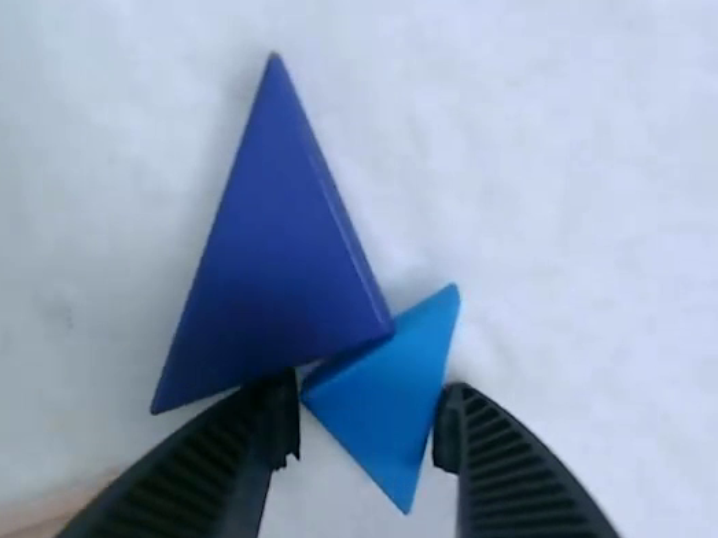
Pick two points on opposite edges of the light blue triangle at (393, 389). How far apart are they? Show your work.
Real span ≈ 2.4 cm
Edge pixels: (316, 370), (437, 401)
Span in the image = √((437 − 316)² + (401 − 370)²) = 125 px
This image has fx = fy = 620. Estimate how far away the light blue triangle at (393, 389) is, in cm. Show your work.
Depth = focal length × real span ÷ span in the image = 620 × 2.4 ÷ 125 = 11.9 cm
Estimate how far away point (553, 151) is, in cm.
10.7
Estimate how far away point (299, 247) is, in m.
0.112
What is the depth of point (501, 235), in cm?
11.4
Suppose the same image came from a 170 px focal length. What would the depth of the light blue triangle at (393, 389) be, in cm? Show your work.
Depth = focal length × real span ÷ span in the image = 170 × 2.4 ÷ 125 = 3.3 cm
